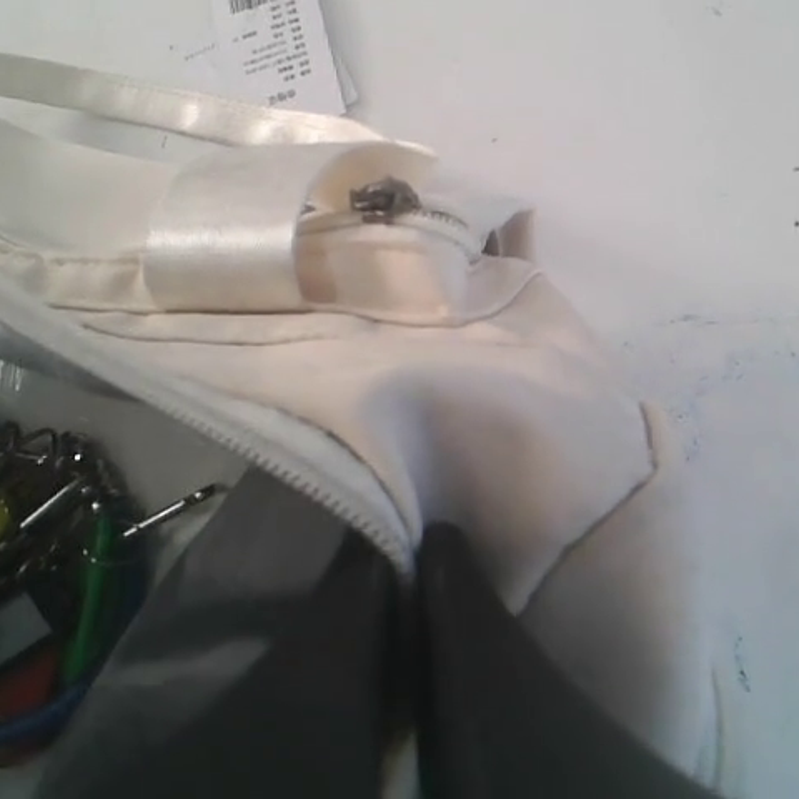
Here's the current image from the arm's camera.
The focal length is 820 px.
Operator: to reach the key tags do the jaws go right? Yes or no?
Robot: No
Operator: From the hand camera, give the key tags's vertical offset from the gripper centerline. Tell me briefly.
Robot: 8.0 cm down in the wrist view.
Operator: Determine the axial distance between the fingertips and the key tags. Tell me briefly.
Robot: Roughly 9.7 cm.
